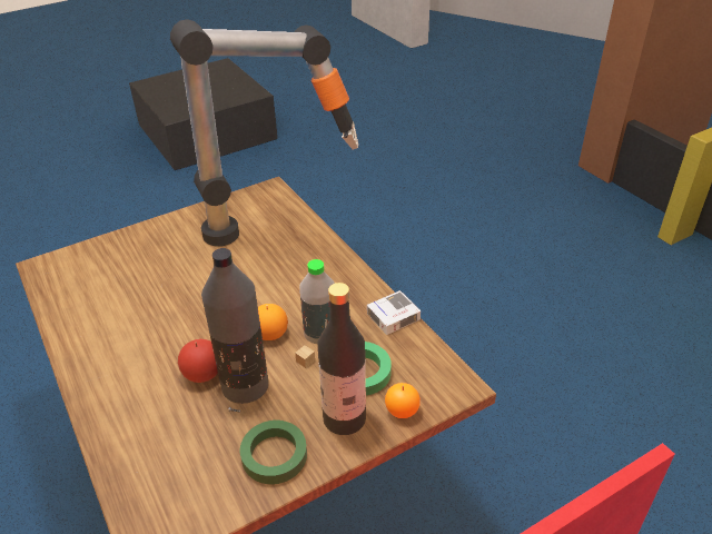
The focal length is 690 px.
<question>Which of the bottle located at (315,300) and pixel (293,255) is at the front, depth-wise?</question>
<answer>the bottle located at (315,300)</answer>
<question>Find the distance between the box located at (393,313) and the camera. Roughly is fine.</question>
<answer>1.4 m</answer>
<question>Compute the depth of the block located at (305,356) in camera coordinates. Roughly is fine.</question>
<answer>1.3 m</answer>
